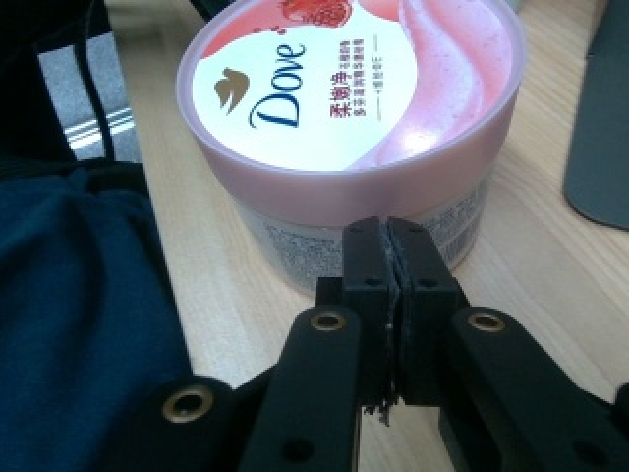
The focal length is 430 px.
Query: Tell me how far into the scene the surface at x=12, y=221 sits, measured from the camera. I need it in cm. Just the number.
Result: 20.1
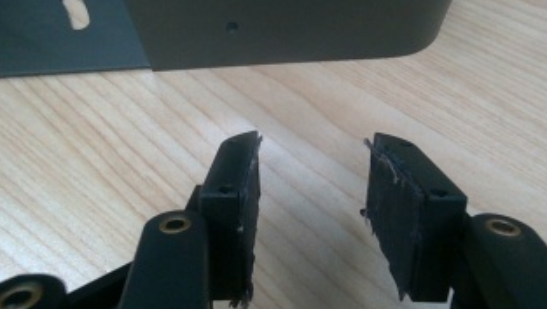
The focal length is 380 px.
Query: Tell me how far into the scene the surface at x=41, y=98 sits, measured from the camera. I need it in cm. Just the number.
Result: 14.0
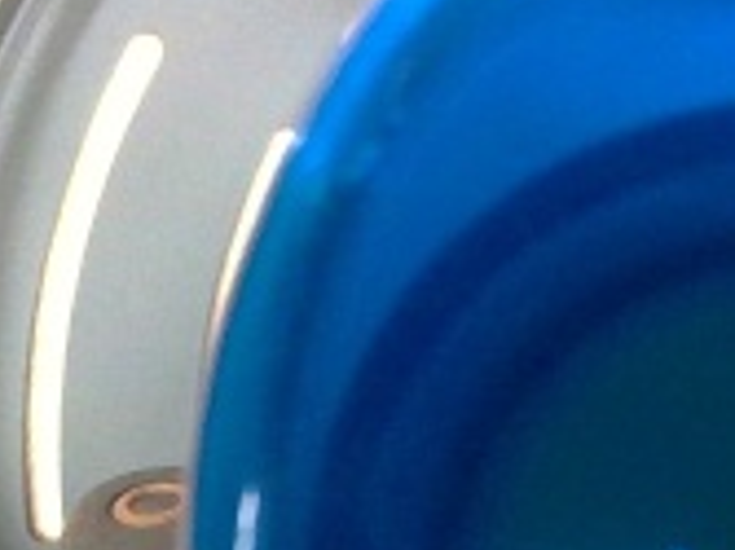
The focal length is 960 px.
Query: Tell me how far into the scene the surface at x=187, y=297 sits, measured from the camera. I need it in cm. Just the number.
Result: 22.4
